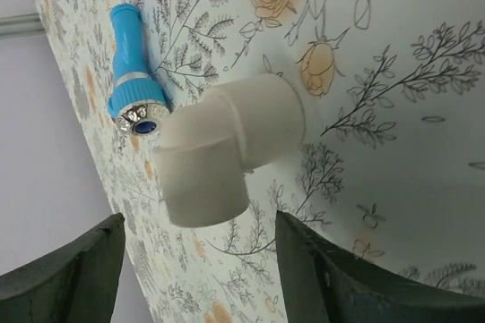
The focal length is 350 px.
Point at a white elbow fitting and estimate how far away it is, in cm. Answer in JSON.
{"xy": [225, 156], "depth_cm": 12.8}
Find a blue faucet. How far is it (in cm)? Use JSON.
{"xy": [131, 75], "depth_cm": 24.5}
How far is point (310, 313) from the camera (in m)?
0.099
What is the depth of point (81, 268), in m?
0.098
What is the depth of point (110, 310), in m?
0.130
